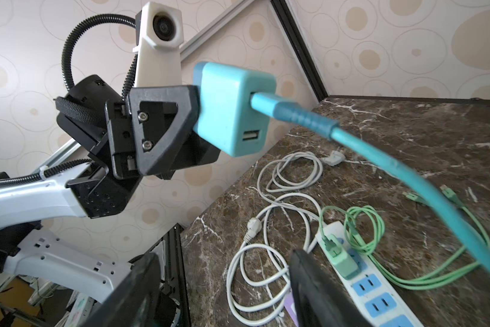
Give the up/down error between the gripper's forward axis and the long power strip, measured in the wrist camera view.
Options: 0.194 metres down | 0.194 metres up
0.194 metres down
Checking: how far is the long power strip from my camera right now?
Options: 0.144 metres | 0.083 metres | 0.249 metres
0.249 metres
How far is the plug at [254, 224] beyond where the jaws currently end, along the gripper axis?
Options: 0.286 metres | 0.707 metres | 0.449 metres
0.286 metres
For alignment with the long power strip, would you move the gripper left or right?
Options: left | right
right
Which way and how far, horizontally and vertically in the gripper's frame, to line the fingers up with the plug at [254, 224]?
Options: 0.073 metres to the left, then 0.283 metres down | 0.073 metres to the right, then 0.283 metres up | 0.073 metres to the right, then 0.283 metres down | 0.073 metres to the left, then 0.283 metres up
0.073 metres to the right, then 0.283 metres down
